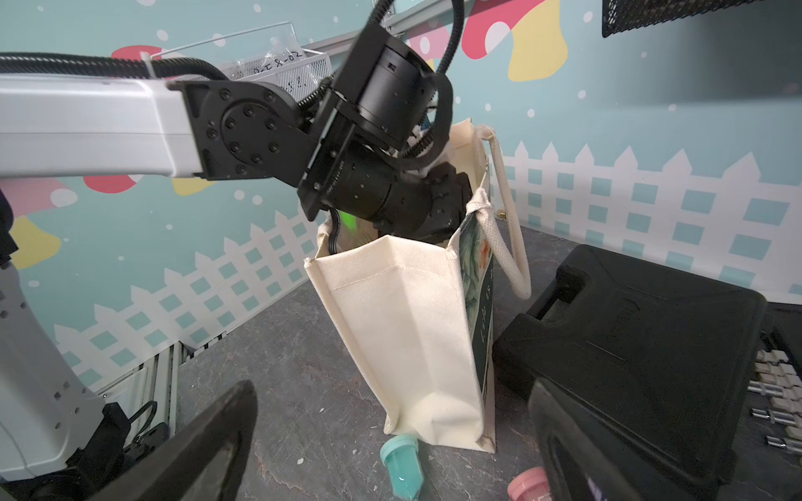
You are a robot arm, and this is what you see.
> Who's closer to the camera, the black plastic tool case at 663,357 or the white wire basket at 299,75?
the black plastic tool case
